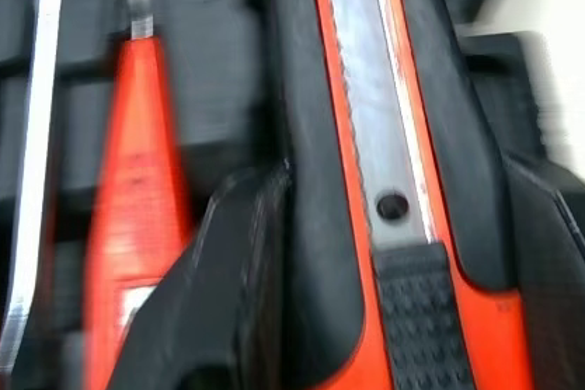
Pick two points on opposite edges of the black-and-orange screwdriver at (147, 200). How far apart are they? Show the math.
Real size ≈ 1.5 cm
Edge pixels: (98, 193), (189, 206)
Size in the image = √((189 - 98)² + (206 - 193)²) = 92 px
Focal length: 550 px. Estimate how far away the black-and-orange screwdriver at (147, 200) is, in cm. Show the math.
Distance from the camera = focal length × real size / size in the image = 550 × 1.5 / 92 = 9.0 cm
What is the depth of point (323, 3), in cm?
10.2
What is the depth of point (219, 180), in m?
0.095
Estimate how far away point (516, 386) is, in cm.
7.7
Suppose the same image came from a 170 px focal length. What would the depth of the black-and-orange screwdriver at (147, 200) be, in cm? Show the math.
Distance from the camera = focal length × real size / size in the image = 170 × 1.5 / 92 = 2.8 cm
